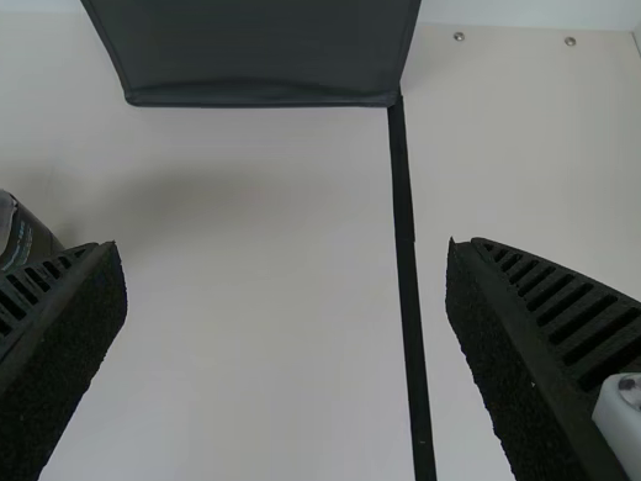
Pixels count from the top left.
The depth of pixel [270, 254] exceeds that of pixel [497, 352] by 371 millimeters.
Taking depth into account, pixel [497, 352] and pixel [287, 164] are 427 millimeters apart.
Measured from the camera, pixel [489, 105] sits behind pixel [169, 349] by 121 millimeters.
